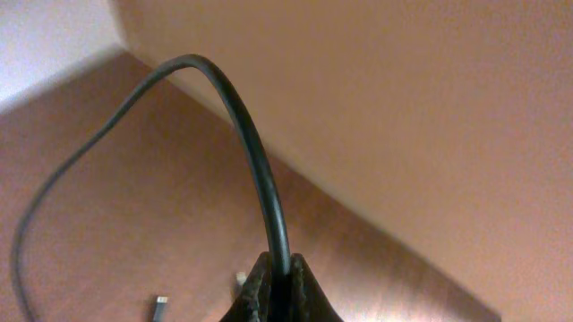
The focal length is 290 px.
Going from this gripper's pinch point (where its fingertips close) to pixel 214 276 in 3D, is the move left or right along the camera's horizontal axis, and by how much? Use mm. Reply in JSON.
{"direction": "left", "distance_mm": 95}

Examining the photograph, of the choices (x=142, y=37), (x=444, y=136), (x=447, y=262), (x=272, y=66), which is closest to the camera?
(x=444, y=136)

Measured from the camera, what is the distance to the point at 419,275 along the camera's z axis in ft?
1.561

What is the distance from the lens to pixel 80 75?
50.5cm

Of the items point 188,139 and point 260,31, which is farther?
point 188,139

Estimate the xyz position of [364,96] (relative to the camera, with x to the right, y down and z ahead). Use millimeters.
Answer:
(102, -81, 366)

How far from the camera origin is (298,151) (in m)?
0.506

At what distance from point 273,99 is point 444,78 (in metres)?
0.247

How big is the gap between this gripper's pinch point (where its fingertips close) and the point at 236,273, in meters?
0.344

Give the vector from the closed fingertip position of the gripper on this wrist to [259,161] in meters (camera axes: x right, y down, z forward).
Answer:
(-0.007, -0.035, -0.007)

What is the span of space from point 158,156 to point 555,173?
1.691ft

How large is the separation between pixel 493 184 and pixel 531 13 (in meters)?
0.185

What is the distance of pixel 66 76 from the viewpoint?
1.574ft

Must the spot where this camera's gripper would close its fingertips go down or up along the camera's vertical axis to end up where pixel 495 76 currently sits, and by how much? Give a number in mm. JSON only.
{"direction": "up", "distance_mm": 114}

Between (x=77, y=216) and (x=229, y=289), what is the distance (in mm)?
232

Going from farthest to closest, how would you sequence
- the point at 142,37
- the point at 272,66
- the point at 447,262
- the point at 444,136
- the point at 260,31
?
1. the point at 142,37
2. the point at 447,262
3. the point at 272,66
4. the point at 260,31
5. the point at 444,136

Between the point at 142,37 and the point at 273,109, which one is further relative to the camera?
the point at 142,37

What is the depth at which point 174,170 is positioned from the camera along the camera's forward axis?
470mm

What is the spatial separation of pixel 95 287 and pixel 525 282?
560 mm

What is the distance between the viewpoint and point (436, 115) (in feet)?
1.073

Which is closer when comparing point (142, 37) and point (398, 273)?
point (398, 273)

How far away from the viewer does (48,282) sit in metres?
0.348

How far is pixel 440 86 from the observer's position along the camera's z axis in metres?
0.306

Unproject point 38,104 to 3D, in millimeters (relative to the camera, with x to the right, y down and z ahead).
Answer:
(-400, -92, 470)

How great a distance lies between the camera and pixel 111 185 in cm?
43.1

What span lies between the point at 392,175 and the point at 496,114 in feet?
0.511

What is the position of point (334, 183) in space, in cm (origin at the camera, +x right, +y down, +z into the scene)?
(8.7, 4.0, 50.4)
